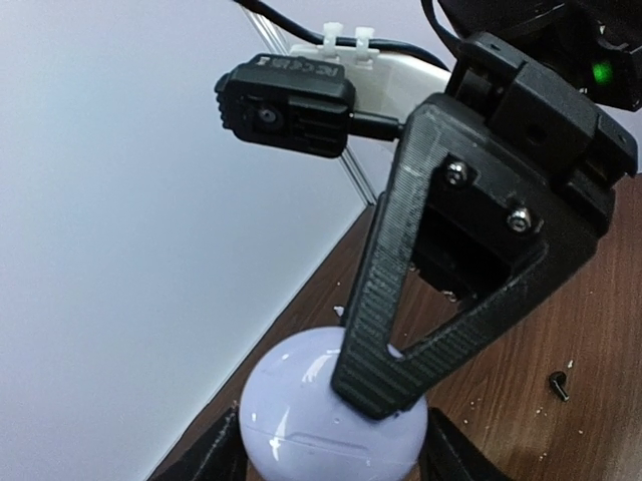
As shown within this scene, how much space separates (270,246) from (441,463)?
64.3cm

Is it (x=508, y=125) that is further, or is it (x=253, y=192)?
(x=253, y=192)

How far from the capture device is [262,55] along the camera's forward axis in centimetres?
11.6

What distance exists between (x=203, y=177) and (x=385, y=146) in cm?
42.1

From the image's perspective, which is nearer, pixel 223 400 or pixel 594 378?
pixel 594 378

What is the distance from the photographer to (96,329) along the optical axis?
17.82 inches

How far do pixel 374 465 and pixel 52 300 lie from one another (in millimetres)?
561

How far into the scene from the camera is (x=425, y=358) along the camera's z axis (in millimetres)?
74

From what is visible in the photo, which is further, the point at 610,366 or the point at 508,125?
the point at 610,366

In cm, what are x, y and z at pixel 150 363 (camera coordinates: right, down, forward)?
(-31.0, 19.5, 50.9)

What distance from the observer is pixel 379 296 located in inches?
3.08

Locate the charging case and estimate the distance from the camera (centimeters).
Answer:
(302, 422), 7.3 centimeters

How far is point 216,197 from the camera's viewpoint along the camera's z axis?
0.614 metres

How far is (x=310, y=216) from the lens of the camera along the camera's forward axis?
0.766 meters

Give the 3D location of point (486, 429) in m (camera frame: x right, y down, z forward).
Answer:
(0.154, 0.177, 0.278)

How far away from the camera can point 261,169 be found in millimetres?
683

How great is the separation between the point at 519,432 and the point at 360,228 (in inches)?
22.72

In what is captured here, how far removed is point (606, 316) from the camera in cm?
28.4
